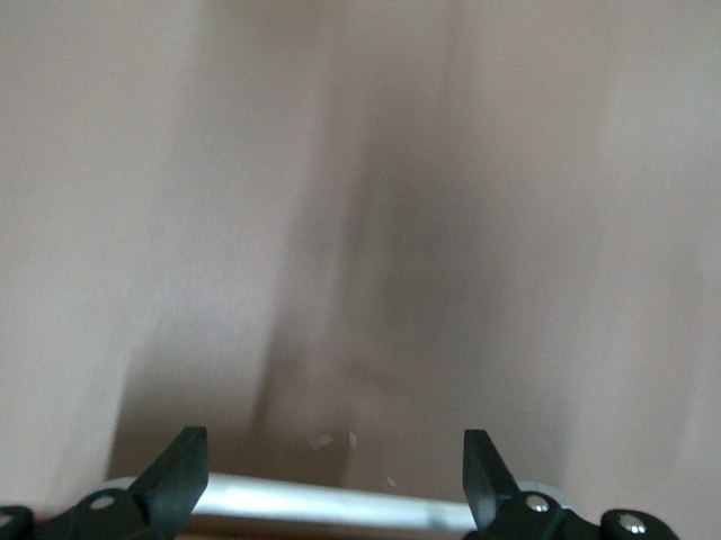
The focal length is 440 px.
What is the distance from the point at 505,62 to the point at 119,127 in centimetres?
30.6

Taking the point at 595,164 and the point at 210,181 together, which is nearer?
the point at 210,181

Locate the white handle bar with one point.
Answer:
(339, 504)

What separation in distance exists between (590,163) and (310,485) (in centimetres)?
35.4

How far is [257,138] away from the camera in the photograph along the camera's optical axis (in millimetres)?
324

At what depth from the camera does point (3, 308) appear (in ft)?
0.95

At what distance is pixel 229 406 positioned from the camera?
31.9 cm

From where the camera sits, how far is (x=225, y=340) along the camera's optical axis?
0.32m

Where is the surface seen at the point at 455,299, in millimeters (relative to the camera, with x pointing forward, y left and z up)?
(354, -74, -20)

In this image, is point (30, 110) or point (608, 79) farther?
point (608, 79)

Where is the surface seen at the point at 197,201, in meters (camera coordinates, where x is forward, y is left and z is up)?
(0.315, 0.121, 0.053)

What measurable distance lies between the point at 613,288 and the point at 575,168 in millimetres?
111

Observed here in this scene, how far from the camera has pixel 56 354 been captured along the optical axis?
297 millimetres

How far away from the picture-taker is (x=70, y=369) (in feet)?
0.98

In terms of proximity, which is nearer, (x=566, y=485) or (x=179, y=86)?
(x=179, y=86)

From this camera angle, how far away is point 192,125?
31.5cm

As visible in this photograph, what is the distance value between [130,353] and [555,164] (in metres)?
0.37

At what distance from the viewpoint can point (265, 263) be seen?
0.33 m
